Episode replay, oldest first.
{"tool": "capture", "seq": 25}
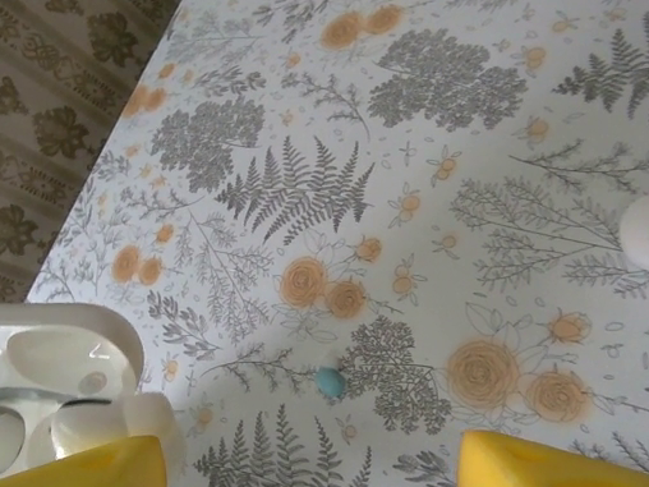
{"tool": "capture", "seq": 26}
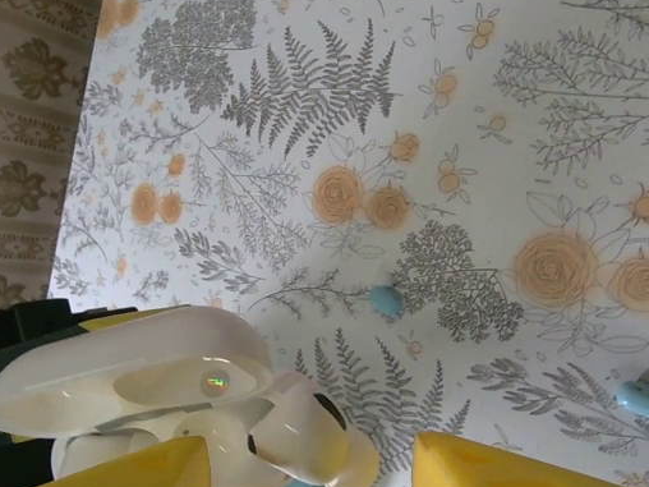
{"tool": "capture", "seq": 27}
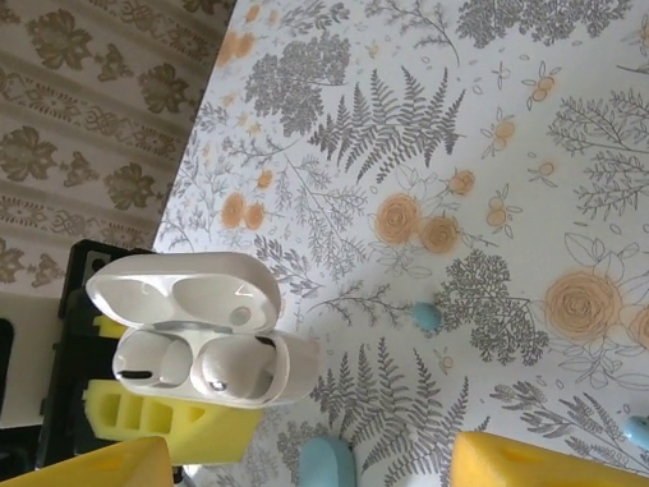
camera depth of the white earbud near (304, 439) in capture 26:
99 millimetres
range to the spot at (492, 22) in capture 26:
301 millimetres
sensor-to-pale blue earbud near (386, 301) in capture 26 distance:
311 millimetres
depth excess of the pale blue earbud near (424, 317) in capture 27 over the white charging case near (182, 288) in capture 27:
219 millimetres
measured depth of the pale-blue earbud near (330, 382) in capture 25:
328 millimetres
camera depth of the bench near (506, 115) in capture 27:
350 millimetres
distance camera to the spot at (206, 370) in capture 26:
88 millimetres
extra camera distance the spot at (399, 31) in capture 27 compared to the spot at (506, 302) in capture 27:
112 millimetres
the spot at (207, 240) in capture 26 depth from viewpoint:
420 millimetres
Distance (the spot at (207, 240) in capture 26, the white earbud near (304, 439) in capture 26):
338 millimetres
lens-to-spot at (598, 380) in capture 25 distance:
266 millimetres
